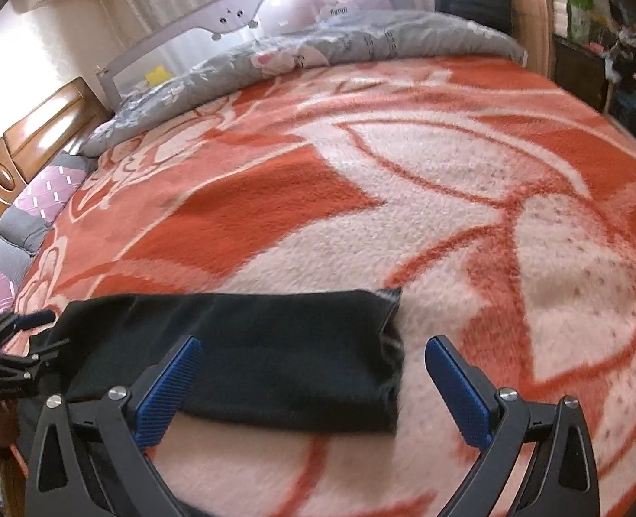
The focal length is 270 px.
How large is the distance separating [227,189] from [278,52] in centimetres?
64.5

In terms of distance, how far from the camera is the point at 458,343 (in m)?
0.159

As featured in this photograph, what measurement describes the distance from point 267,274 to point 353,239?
85 mm

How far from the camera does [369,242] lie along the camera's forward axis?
0.237m

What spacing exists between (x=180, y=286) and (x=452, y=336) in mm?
268

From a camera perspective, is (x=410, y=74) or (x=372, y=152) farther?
(x=410, y=74)

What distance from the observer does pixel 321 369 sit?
0.534ft

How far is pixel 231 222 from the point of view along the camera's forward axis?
1.026 ft

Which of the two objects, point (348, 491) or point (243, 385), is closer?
point (348, 491)

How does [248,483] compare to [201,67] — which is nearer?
[248,483]

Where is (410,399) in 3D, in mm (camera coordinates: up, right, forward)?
(-90, 60, 147)

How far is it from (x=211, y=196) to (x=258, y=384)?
283 mm

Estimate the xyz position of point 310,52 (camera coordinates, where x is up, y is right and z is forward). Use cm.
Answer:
(64.7, -2.0, 66.0)

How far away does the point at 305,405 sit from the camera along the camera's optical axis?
151 millimetres

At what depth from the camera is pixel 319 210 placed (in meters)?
0.280

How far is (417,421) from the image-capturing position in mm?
135

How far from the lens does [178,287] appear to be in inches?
10.61

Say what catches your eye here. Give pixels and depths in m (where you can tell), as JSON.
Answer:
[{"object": "grey bed rail", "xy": [229, 17]}, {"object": "grey floral quilt", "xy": [316, 48], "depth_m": 0.650}, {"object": "wooden headboard", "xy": [21, 147]}]
